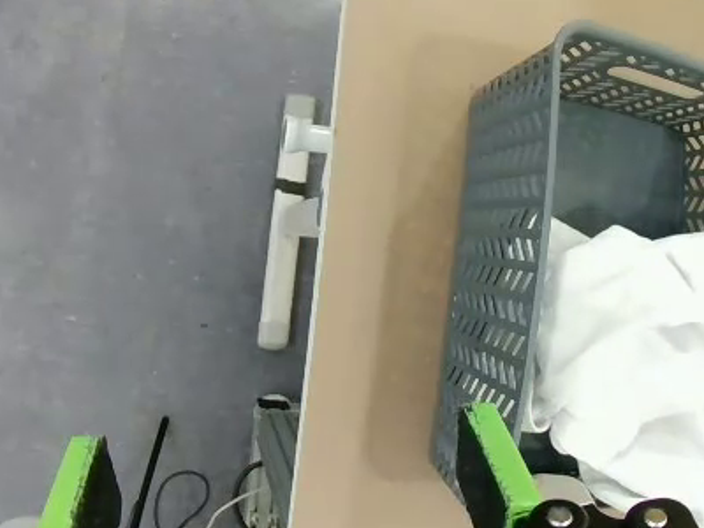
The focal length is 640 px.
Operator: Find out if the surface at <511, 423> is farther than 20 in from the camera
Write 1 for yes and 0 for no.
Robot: 0
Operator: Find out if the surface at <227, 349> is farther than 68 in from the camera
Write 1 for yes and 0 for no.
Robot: 0
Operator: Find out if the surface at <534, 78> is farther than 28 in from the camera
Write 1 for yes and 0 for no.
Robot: 0
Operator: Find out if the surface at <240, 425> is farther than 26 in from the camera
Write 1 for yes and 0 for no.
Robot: 1
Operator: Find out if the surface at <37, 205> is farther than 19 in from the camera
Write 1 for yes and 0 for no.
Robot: 1
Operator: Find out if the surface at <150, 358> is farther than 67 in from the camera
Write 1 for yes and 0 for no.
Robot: 0
